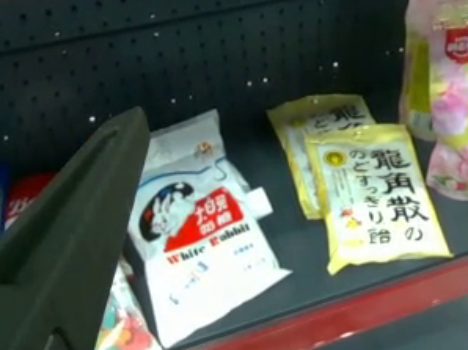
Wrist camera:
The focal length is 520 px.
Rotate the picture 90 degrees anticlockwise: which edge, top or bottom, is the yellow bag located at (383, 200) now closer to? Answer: top
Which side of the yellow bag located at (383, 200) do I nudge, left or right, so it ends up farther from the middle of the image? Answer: left
